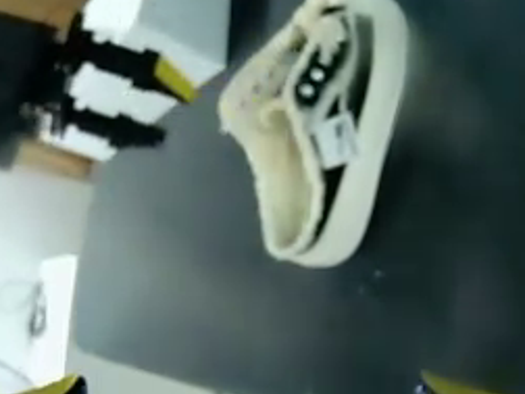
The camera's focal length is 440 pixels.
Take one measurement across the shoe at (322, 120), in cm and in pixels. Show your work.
True span ≈ 14.3 cm
Edge pixels: (221, 94), (390, 138)
Apparent span = √((390 - 221)² + (138 - 94)²) = 175 px
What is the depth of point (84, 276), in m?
0.782
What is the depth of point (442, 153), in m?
0.302
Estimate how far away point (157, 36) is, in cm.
50.3
